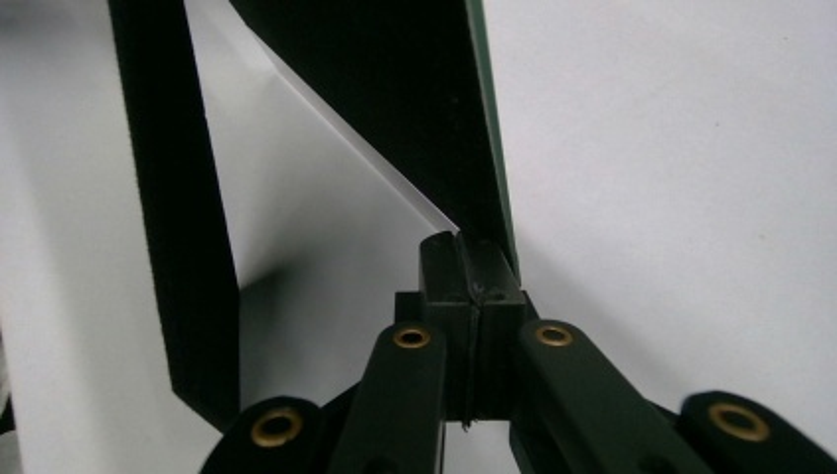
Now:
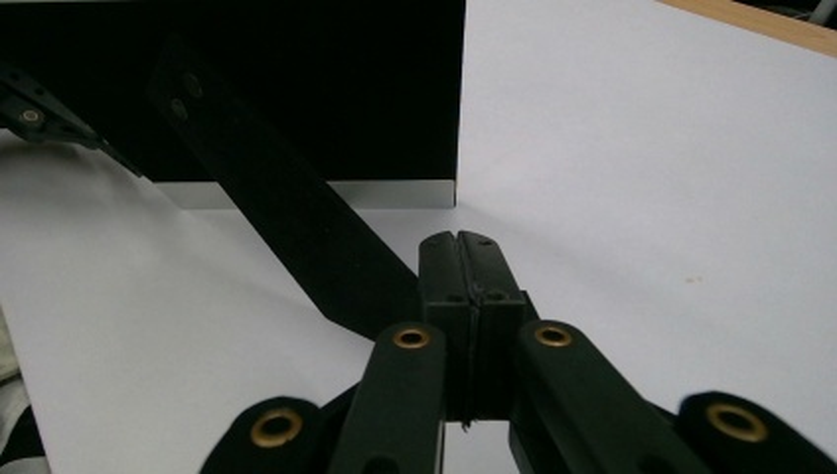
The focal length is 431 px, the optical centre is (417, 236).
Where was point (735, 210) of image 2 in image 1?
out of view
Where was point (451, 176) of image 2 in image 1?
moved
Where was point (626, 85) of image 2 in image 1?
out of view
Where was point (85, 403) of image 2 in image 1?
[76, 394]
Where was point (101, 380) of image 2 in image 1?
[99, 362]
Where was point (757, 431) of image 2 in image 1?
on the gripper
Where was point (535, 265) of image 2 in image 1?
[726, 252]
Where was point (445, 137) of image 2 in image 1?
moved
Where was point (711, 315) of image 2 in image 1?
out of view
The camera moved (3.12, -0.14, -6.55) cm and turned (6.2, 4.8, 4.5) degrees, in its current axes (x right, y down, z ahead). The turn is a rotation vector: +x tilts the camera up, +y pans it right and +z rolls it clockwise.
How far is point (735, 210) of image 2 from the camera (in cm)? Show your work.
Match in image 1: out of view, so can't triangulate
Depth ≈ 22.8 cm
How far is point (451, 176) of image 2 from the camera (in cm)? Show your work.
Match in image 1: it moved, so can't triangulate
Depth ≈ 20.9 cm
